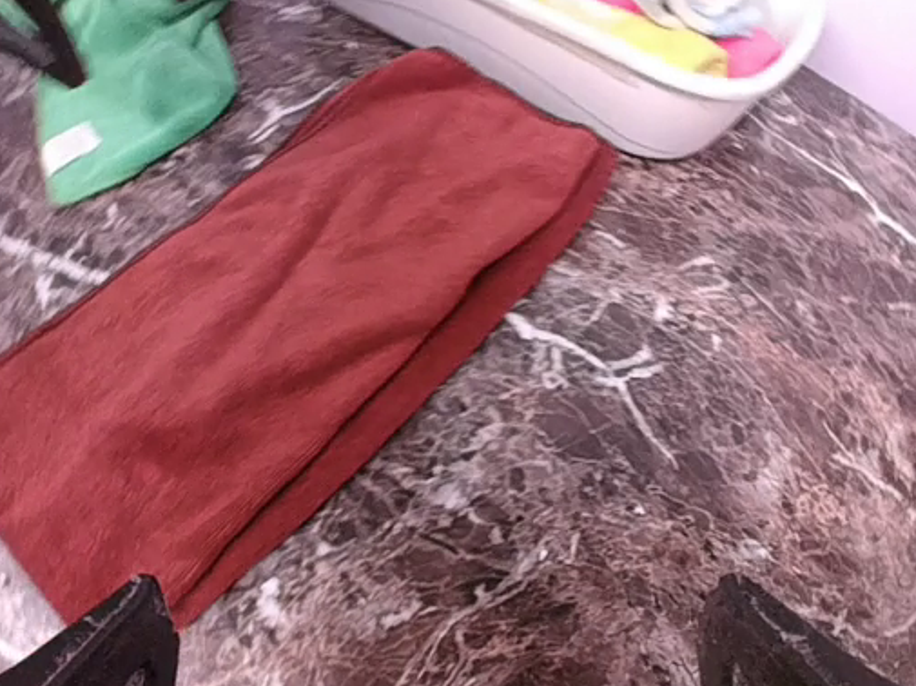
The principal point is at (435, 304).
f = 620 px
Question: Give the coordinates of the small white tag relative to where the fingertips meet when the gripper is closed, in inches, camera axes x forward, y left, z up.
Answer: (8.7, 8.5, 5.7)

